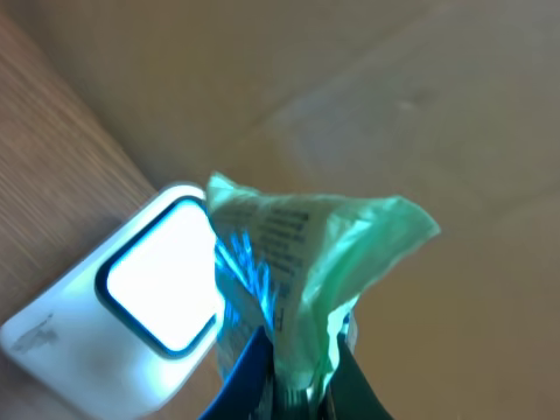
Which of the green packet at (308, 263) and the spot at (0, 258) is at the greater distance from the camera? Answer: The spot at (0, 258), it's more distant.
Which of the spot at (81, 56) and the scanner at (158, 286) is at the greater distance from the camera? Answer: The spot at (81, 56), it's more distant.
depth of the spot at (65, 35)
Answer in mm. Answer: I'd estimate 317 mm.
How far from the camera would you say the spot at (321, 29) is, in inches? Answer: Close to 9.4 in.
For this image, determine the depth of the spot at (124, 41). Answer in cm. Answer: Depth: 29.7 cm.
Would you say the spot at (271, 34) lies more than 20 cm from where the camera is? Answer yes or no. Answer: Yes.
